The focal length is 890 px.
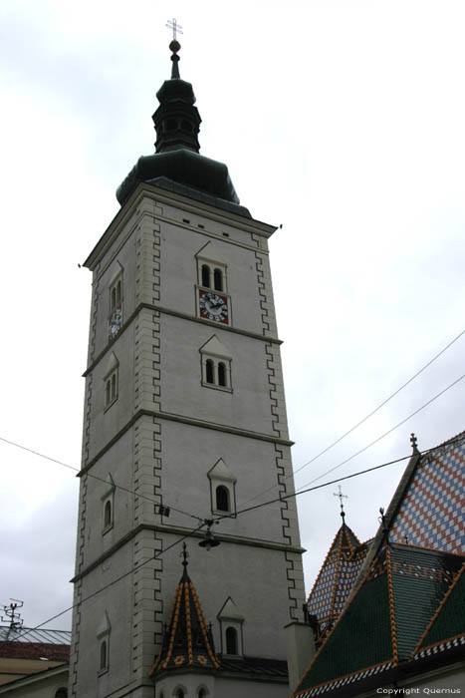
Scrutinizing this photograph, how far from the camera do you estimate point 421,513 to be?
25.4 meters

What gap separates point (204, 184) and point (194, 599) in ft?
56.0

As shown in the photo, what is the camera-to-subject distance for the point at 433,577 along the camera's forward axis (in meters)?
19.8

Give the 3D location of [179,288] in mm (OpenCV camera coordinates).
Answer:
(-1741, -1988, 29391)

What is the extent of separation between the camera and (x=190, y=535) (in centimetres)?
2420

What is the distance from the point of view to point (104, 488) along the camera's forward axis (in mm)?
26828

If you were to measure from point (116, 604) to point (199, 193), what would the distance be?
15473 millimetres

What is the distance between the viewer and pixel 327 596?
26438 millimetres

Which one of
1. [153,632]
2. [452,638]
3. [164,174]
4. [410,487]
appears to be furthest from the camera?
[164,174]

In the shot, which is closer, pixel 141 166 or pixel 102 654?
pixel 102 654

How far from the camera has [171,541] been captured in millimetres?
23828

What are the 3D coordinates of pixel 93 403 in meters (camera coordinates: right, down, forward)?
(-4.71, 1.83, 30.08)

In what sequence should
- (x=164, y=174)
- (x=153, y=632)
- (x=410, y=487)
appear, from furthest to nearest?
(x=164, y=174) > (x=410, y=487) > (x=153, y=632)

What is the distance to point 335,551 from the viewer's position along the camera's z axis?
27.6 meters

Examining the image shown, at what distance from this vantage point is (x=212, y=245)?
3144 centimetres

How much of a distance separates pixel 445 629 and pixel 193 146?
2415 cm

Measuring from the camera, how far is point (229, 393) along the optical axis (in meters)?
27.9

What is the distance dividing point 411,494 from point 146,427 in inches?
317

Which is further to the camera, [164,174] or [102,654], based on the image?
[164,174]

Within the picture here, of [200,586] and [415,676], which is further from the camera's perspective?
[200,586]

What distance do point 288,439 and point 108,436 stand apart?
18.6 ft

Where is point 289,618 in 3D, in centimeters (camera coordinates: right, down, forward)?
(156, 740, 2448)

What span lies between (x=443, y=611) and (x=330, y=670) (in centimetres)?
316
